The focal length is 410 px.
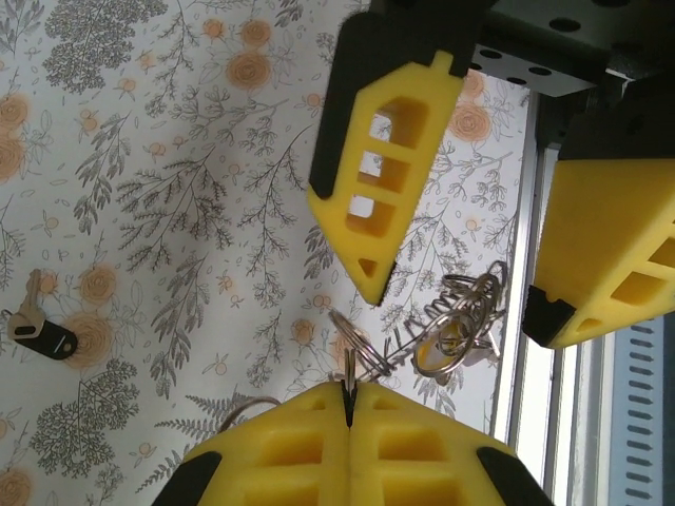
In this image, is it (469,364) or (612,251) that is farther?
(469,364)

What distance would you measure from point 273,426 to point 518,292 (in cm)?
30.1

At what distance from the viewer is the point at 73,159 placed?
1.104 feet

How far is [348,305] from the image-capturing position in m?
0.319

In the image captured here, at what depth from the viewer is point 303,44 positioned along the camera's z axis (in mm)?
376

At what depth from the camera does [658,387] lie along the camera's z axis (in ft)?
1.038

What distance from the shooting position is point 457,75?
8.2 cm

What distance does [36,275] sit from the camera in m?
0.311

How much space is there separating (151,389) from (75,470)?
0.231 feet

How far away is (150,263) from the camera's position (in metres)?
0.319

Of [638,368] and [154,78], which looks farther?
[154,78]

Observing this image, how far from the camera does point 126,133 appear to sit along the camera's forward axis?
34.5 centimetres

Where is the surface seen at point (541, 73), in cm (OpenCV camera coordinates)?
(5.9, -5.3, 11.9)

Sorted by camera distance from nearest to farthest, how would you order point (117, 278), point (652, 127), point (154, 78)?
point (652, 127) < point (117, 278) < point (154, 78)

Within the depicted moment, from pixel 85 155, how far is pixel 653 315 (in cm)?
38.7

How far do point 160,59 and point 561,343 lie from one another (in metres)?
0.389

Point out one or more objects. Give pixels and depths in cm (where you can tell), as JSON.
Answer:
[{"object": "black-headed key", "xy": [44, 334], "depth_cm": 29.7}, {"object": "keyring", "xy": [456, 329]}]

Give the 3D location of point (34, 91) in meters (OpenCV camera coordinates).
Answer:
(-0.264, -0.140, 0.350)
